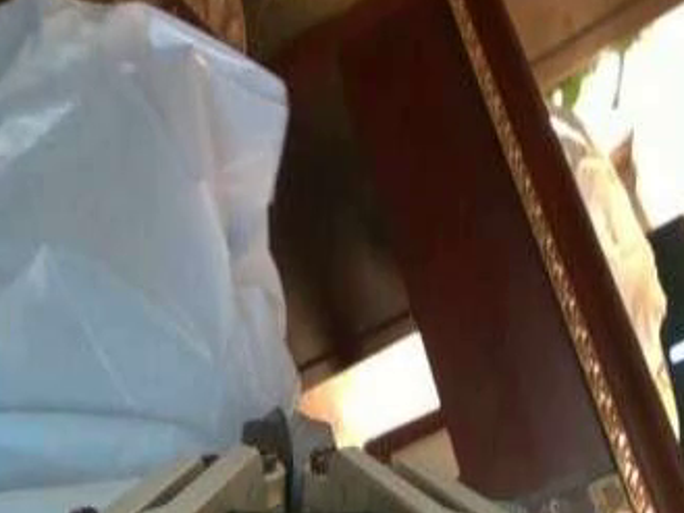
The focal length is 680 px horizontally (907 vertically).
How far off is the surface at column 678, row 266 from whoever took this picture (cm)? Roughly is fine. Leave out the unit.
141
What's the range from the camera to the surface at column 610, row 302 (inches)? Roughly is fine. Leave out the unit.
24
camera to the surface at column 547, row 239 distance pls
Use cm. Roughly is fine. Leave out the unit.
64
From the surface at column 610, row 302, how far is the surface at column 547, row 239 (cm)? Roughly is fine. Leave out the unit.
6
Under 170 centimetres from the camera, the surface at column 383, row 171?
yes
